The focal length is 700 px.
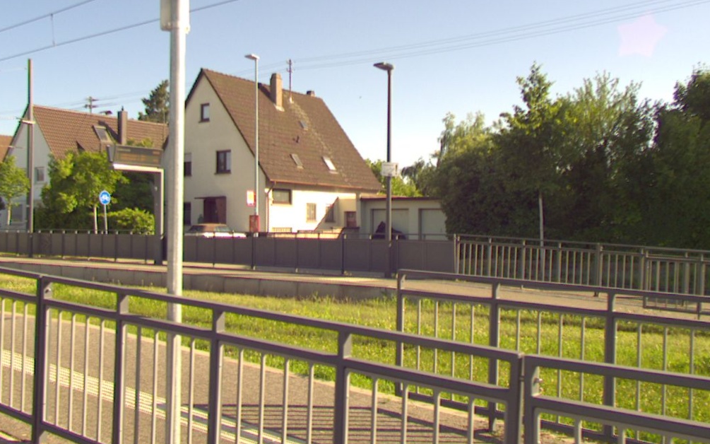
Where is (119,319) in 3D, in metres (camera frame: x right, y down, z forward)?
(-3.41, 1.37, 9.95)

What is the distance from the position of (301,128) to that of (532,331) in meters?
35.4

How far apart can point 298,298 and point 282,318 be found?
353cm

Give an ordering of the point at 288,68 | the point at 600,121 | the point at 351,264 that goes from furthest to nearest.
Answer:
the point at 288,68, the point at 600,121, the point at 351,264

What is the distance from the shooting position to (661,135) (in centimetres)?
2479

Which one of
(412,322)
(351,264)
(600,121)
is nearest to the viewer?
(412,322)

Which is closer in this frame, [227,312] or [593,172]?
[227,312]

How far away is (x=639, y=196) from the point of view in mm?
22001

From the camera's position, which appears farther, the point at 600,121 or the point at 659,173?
the point at 600,121

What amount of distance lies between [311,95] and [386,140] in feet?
111

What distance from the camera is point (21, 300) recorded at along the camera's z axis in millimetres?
12474

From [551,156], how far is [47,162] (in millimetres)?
38821

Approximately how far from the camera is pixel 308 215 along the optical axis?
40034mm

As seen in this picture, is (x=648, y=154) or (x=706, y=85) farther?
(x=706, y=85)

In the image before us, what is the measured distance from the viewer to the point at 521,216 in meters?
24.1

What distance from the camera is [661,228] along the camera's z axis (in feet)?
71.1

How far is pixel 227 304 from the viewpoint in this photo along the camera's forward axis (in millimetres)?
12297

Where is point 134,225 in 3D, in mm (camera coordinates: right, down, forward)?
(-11224, 208, 34969)

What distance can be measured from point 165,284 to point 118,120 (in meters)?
41.2

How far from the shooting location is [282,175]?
125 feet

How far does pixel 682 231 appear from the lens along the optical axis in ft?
70.0

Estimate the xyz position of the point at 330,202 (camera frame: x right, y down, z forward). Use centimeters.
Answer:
(-148, -115, 4191)

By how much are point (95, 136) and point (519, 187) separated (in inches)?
1594
